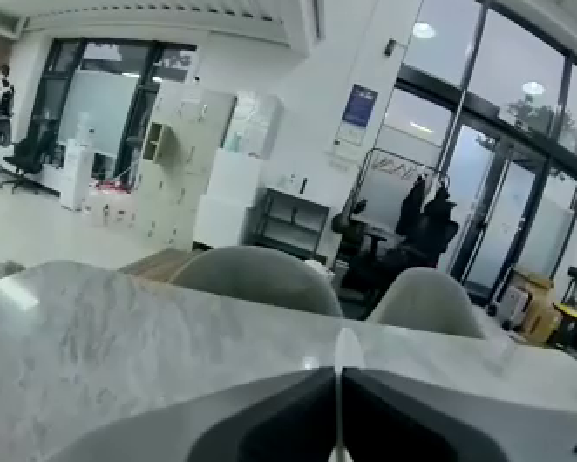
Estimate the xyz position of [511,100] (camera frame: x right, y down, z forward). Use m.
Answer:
(2.994, -1.879, 2.617)

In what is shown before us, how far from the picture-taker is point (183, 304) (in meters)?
0.343

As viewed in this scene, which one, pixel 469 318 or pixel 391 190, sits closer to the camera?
pixel 469 318

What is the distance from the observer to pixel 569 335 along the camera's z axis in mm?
2073

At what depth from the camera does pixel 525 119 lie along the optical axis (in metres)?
2.619

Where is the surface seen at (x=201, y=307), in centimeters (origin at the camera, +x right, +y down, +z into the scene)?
(-12.0, 10.3, 34.6)

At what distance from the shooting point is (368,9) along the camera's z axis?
98.70 inches

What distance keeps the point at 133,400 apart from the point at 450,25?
439.6 centimetres

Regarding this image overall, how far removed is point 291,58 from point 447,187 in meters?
2.412

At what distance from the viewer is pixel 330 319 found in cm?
40.4

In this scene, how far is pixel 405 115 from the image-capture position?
2908mm

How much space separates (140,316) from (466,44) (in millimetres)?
4299

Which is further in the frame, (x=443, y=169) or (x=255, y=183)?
(x=443, y=169)

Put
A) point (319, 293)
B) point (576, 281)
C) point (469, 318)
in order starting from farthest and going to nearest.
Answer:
point (576, 281) → point (469, 318) → point (319, 293)

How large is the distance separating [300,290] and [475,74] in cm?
395.0

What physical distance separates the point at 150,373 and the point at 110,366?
3.8cm

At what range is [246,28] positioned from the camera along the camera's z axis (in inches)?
104.49

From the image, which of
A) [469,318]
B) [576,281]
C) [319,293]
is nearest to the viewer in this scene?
[319,293]

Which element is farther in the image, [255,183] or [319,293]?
[255,183]

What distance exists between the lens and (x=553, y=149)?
8.311 ft

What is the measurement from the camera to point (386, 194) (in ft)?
9.685

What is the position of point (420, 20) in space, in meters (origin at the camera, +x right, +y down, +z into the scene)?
(1.620, -2.825, 2.632)

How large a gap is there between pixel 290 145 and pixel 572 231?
4403 millimetres
